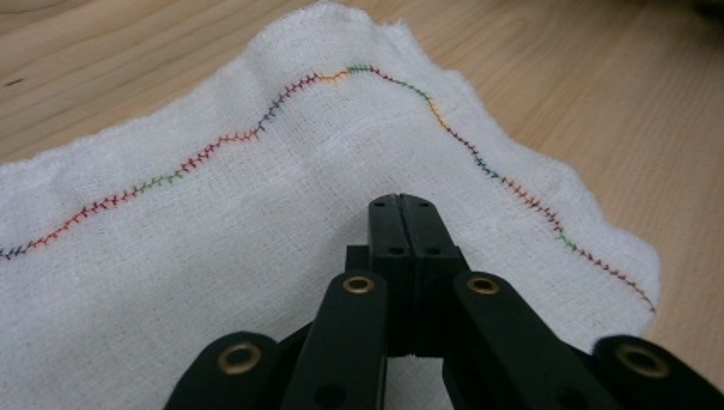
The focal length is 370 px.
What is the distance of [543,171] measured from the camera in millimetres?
130

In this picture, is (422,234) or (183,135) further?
(183,135)

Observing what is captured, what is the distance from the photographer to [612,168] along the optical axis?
14.5 cm

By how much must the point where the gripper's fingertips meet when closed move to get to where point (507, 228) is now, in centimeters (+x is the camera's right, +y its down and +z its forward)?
(3.6, 0.5, 0.6)

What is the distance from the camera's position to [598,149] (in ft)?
0.49

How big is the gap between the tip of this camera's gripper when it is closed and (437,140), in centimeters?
3.6

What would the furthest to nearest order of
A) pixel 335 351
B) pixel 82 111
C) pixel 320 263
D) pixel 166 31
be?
pixel 166 31 → pixel 82 111 → pixel 320 263 → pixel 335 351

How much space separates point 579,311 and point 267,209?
0.09m

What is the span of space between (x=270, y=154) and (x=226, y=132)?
0.071ft

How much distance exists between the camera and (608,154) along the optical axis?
0.15m

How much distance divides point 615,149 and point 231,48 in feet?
0.53

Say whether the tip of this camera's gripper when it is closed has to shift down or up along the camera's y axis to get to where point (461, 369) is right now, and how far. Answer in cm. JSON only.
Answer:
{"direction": "down", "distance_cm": 2.8}

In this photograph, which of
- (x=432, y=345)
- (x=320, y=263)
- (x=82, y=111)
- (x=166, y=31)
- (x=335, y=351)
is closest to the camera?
(x=335, y=351)

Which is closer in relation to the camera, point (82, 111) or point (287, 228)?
point (287, 228)

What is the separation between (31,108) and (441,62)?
6.16 inches

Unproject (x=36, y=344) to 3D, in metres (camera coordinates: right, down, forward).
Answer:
(-0.082, 0.035, 0.093)

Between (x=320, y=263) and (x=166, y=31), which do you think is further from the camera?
(x=166, y=31)

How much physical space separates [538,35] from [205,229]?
0.595ft

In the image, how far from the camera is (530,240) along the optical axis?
11.6 centimetres

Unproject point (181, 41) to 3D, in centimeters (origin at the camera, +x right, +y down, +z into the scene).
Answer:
(-7.2, -6.6, 14.8)

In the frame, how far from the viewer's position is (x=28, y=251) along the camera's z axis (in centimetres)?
10.4

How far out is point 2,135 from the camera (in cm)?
11.8

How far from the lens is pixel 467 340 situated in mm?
61

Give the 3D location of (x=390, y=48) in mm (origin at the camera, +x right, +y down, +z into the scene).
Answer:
(12, -67, 158)

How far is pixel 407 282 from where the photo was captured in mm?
75

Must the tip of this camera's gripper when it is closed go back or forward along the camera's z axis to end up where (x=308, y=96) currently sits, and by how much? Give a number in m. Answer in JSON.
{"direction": "forward", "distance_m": 0.021}
